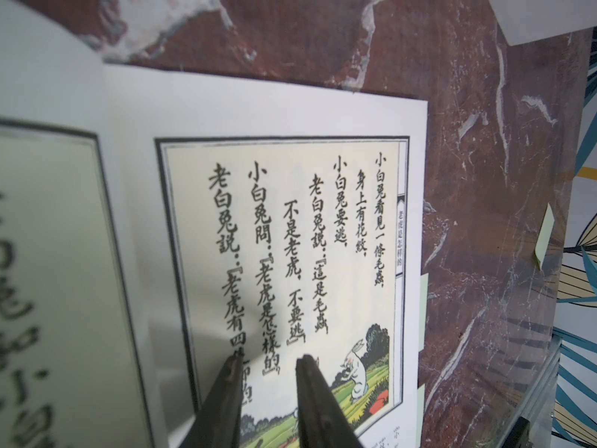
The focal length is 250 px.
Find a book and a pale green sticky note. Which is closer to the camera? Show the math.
Book: at (153, 221), depth ≈ 7.6 cm
Pale green sticky note: at (541, 246), depth ≈ 32.5 cm
Compare the depths: 7.6 < 32.5
Answer: book
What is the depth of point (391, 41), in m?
0.13
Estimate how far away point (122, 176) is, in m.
0.07
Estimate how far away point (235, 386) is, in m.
0.08
